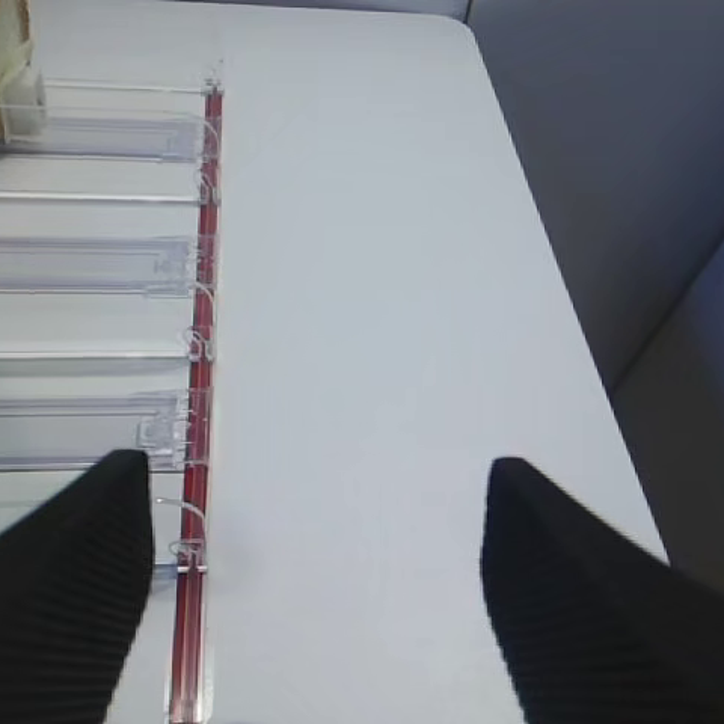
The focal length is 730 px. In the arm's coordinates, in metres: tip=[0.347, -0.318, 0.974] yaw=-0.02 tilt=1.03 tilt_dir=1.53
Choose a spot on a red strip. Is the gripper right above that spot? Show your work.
Red strip: pixel (201, 379)
Where the gripper would land: (311, 715)
Offset right in the picture ≈ -0.054 m
Offset up in the picture ≈ 0.144 m
Picture right, in the arm's axes = (cos(yaw), sin(yaw)) = (cos(-0.02), sin(-0.02)) = (1.000, -0.020)
Picture up, in the arm's axes = (-sin(yaw), cos(yaw)) = (0.020, 1.000)
Move = offset right × picture right + offset up × picture up = -0.054 × (1.000, -0.020) + 0.144 × (0.020, 1.000) = (-0.051, 0.145) m
New position = tip + move = (0.347, -0.318) + (-0.051, 0.145) = (0.296, -0.173) m
Distance to move = √((-0.051)² + 0.145²) = 0.154 m
Lined up (within 0.02 m)? 0.154 ≥ 0.02, so no
